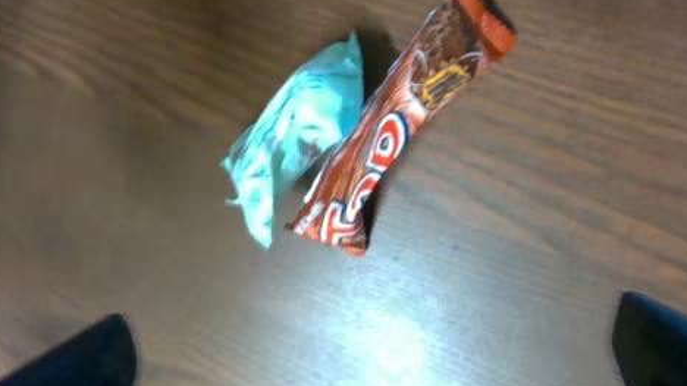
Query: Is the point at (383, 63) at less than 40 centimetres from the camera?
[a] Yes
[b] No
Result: a
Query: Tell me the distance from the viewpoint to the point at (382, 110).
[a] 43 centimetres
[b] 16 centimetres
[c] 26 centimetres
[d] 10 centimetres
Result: c
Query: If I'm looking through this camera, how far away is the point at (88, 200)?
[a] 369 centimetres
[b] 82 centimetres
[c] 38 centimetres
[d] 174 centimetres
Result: c
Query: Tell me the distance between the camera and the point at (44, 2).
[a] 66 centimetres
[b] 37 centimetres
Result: b
